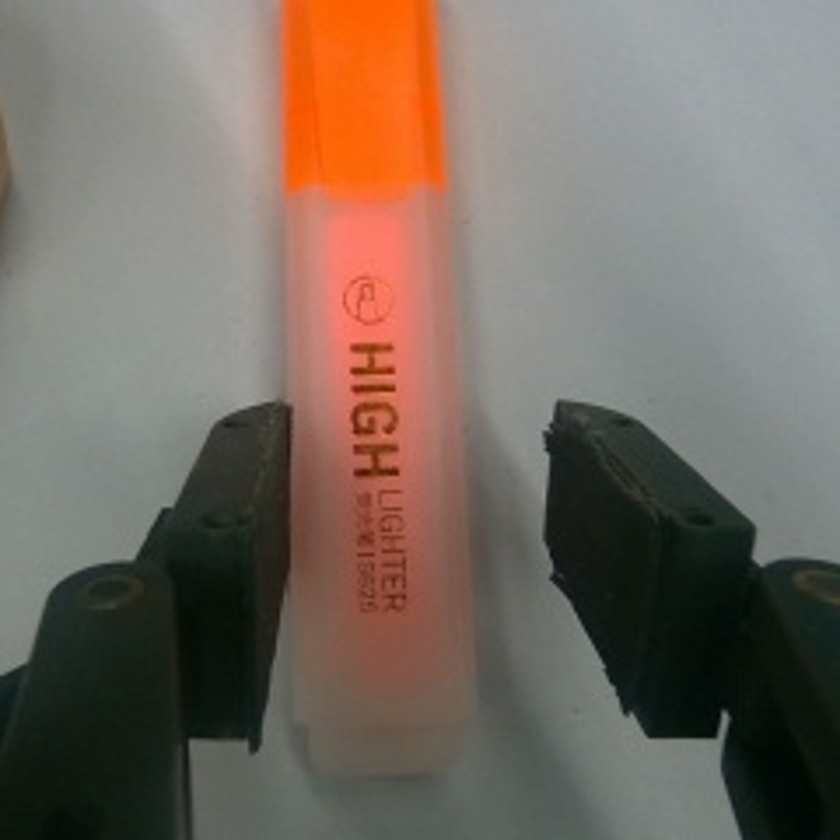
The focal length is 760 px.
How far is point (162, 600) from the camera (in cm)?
6.6
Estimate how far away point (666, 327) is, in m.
0.121
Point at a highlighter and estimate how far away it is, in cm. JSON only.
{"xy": [383, 568], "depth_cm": 10.1}
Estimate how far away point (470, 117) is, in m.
0.124
